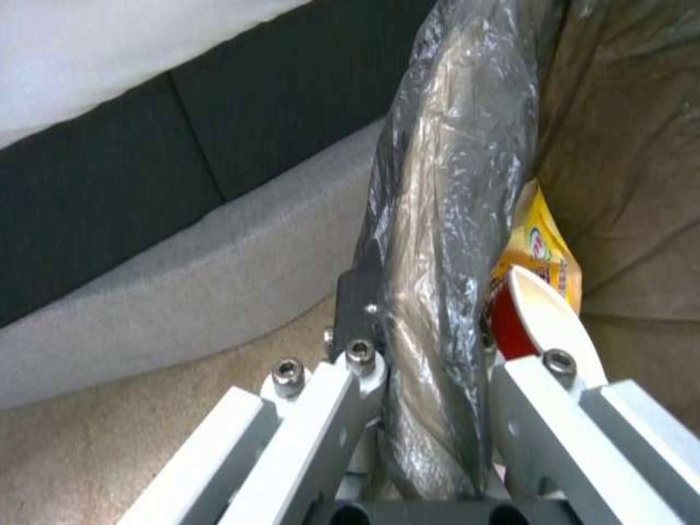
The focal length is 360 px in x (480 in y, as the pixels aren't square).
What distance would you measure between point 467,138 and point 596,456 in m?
0.07

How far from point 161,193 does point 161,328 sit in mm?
134

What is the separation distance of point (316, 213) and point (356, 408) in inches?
11.59

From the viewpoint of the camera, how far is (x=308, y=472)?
0.07m

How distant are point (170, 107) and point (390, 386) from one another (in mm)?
261

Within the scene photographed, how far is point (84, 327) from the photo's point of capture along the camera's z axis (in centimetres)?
34.8

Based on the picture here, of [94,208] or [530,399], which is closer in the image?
[530,399]

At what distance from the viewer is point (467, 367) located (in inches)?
3.54

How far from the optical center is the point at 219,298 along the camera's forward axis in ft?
1.28

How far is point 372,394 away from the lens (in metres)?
0.09

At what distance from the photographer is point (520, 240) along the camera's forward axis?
23.3 centimetres

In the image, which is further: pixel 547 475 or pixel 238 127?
pixel 238 127

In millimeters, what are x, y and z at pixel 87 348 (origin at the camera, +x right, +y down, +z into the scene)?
(-280, 67, 376)

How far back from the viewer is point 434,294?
0.309 feet

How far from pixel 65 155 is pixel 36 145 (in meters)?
0.02

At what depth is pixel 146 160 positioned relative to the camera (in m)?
0.29

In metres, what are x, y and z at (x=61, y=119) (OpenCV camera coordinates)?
(-0.200, -0.075, 0.244)

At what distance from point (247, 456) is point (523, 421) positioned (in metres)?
0.06

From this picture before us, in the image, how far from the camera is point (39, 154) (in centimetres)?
25.1

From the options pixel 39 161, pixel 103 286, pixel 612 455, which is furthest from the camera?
pixel 103 286

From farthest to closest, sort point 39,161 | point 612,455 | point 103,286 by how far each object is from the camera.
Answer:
point 103,286
point 39,161
point 612,455

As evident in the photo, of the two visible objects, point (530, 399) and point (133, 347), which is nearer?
point (530, 399)

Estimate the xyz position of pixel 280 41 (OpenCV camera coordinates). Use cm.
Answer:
(-5.6, -13.5, 28.7)
